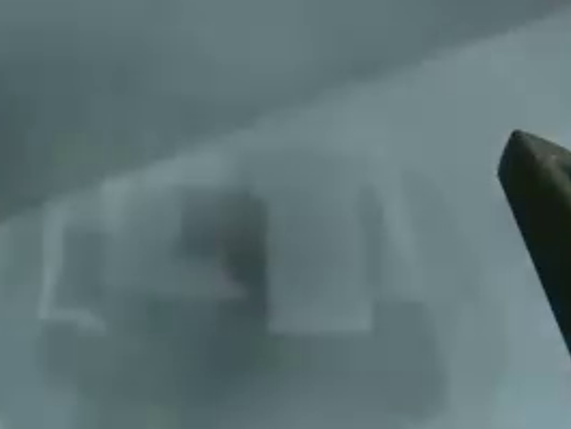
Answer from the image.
The spot at <434, 337> is at a depth of 0.217 m.
Looking through the camera, the spot at <3, 151> is about 0.238 m away.
The distance from the camera to the spot at <294, 33> is 0.268 m.
The distance between the lens and the spot at <533, 311> is 0.222 m.
In camera coordinates, the spot at <179, 190> has a depth of 0.235 m.
The actual distance between the spot at <3, 151> and the spot at <533, 311> is close to 0.180 m.
The vector from the spot at <526, 52> to the spot at <179, 190> has a length of 0.136 m.
